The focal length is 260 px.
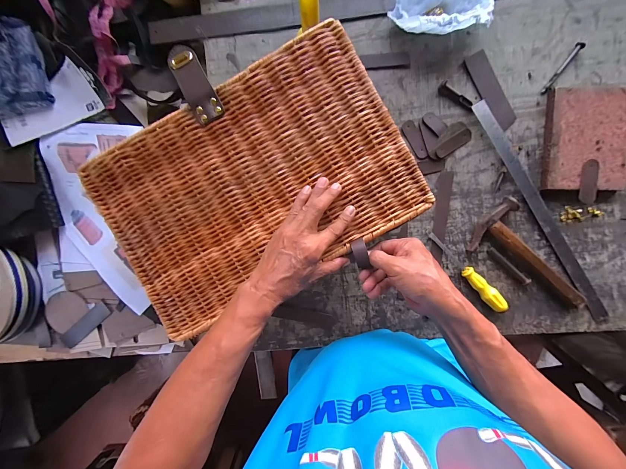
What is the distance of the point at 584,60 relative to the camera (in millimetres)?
498

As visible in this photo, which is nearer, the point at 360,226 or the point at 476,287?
the point at 360,226

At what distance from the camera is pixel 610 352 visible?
1.16 meters

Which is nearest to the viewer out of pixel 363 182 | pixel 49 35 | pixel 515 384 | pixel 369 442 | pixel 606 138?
pixel 369 442

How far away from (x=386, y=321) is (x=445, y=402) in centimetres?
31.1

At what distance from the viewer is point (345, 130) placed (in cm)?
35.6

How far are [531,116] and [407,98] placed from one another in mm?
238

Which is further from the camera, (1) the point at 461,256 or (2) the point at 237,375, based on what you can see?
(1) the point at 461,256

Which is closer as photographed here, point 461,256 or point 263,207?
point 263,207

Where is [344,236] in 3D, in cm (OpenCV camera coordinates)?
(4.3, 0.2, 36.3)

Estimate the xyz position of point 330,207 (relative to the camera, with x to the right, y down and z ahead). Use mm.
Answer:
(24, -37, 360)

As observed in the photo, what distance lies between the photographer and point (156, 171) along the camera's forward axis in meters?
0.37

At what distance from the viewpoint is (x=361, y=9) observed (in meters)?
0.52

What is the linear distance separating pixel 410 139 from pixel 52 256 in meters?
0.85

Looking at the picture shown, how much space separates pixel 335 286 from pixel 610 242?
53.5 centimetres

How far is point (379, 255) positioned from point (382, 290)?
2.46 inches

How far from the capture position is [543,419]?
0.26 metres

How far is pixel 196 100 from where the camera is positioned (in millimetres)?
358

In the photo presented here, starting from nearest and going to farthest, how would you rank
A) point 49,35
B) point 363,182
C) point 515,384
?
point 515,384, point 363,182, point 49,35

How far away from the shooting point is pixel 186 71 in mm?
362

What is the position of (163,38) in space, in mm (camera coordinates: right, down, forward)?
(-316, -413, 555)

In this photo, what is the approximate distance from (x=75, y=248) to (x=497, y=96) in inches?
37.84

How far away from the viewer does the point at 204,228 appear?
14.68 inches
